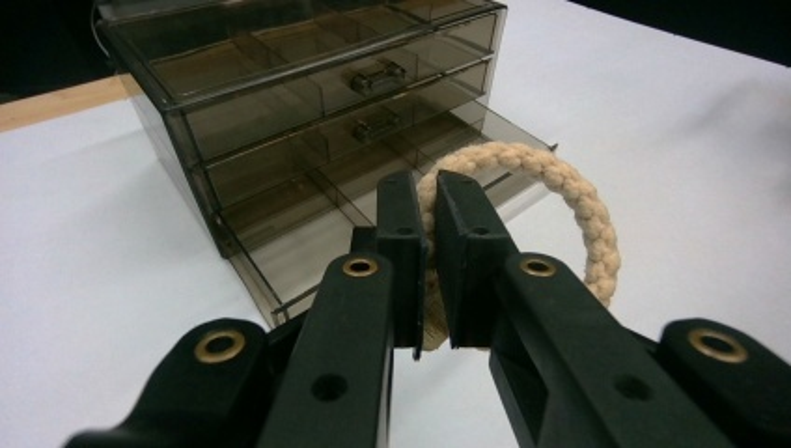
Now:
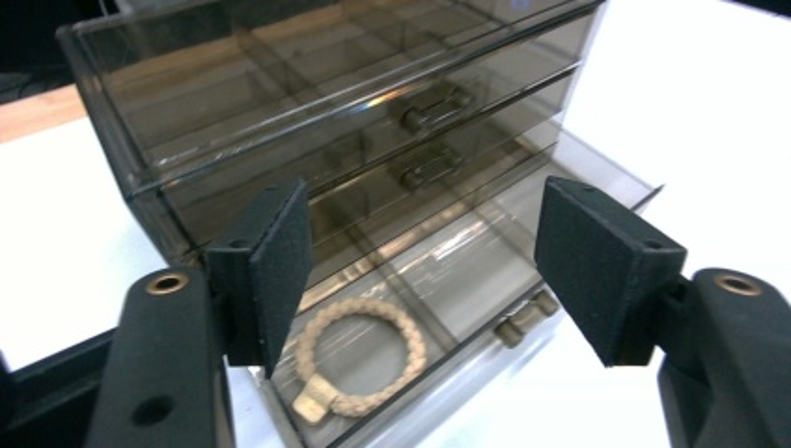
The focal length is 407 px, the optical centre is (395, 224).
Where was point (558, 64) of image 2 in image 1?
[473, 55]
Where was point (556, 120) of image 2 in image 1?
[481, 101]
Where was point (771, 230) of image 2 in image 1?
[644, 184]
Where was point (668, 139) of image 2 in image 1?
[577, 122]
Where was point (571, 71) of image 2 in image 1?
[486, 62]
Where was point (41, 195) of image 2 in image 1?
[65, 160]
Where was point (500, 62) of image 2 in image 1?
[424, 48]
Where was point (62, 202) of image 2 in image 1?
[83, 165]
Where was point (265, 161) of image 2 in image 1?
[253, 101]
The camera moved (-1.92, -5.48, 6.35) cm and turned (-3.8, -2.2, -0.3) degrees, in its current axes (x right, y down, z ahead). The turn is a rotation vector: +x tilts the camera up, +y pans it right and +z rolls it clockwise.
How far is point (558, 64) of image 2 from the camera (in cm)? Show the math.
Match in image 1: (473, 55)
Lens distortion: small
With the camera's turn undone = (473, 55) rotated by (3.8, 2.2, 0.3) degrees = (493, 21)
Disparity in x = 493 - 558 = -65 px
Pixels from centre = 493 - 395 = 98 px
Depth = (focal length * move right - pixels from centre * move ahead) / disparity = (407 * (-1.92) - 98 * 6.35) / (-65) = (-781.44 - 622.3) / (-65) = -1403.74 / (-65) = 21.6 cm
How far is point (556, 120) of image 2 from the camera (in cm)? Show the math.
Match in image 1: (481, 101)
Lens distortion: small
With the camera's turn undone = (481, 101) rotated by (3.8, 2.2, 0.3) degrees = (500, 70)
Disparity in x = 500 - 556 = -56 px
Pixels from centre = 500 - 395 = 105 px
Depth = (focal length * move right - pixels from centre * move ahead) / disparity = (407 * (-1.92) - 105 * 6.35) / (-56) = (-781.44 - 666.75) / (-56) = -1448.19 / (-56) = 25.9 cm
